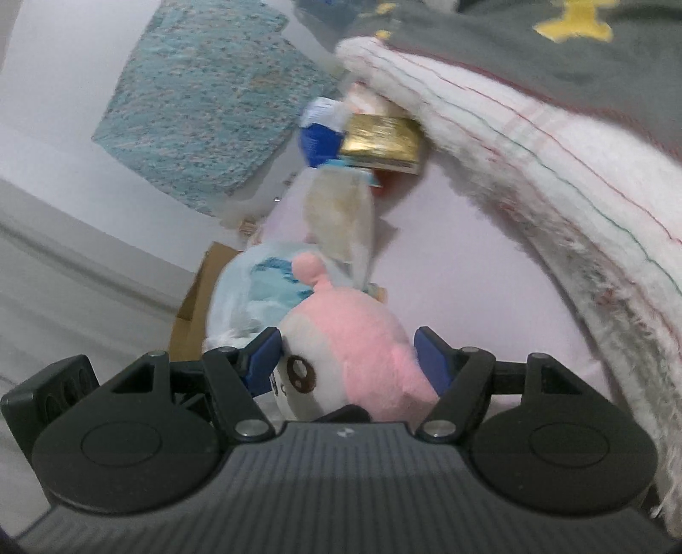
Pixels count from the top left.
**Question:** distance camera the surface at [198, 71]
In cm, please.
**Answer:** 144.6 centimetres

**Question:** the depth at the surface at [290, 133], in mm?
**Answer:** 1789 millimetres

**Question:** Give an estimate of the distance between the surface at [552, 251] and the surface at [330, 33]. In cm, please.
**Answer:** 174.2 centimetres

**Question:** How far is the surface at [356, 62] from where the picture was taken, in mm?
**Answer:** 348 millimetres

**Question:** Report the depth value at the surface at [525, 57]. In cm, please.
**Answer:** 16.0 centimetres

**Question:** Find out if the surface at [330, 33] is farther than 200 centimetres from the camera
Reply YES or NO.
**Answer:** NO

